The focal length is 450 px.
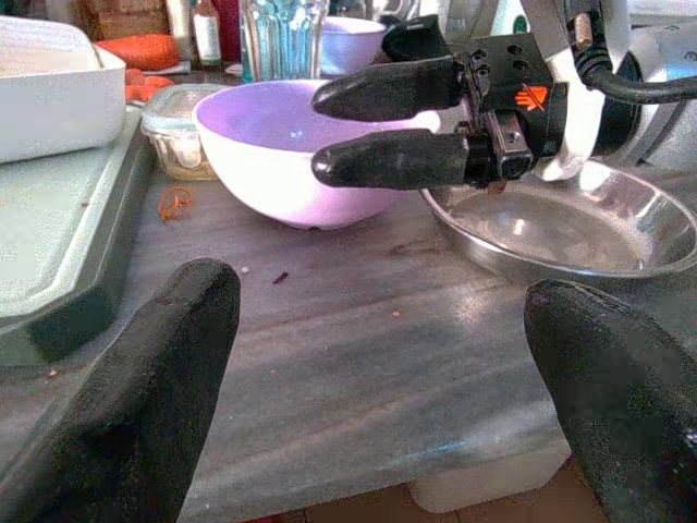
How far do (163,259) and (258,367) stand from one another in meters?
0.093

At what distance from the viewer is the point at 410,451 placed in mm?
150

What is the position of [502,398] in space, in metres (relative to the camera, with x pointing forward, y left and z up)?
(0.168, -0.057, -0.053)

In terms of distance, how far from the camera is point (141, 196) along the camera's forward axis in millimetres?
272

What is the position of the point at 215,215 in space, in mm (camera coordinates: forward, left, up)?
(269, 85, 28)

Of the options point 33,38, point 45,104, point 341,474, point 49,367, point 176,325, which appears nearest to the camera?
point 176,325

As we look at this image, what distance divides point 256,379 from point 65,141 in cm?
21.4

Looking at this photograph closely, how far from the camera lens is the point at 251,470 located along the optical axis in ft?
0.463

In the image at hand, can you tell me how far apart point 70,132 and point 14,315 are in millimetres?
158

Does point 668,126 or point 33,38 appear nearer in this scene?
point 668,126

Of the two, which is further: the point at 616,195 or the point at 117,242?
the point at 616,195

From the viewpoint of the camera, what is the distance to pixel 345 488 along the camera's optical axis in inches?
5.71

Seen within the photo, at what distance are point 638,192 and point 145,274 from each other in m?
0.281

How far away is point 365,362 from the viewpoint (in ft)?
0.589

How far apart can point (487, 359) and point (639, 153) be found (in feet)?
0.449

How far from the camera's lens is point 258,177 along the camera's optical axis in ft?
0.683

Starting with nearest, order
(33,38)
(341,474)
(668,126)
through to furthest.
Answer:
(341,474) < (668,126) < (33,38)

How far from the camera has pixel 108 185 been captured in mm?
250

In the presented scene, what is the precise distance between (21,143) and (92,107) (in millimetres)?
45

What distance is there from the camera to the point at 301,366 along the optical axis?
0.578 feet

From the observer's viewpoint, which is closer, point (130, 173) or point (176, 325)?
point (176, 325)

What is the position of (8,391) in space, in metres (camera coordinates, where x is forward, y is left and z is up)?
(0.158, 0.125, -0.048)

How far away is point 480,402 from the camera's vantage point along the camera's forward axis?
16.6 centimetres
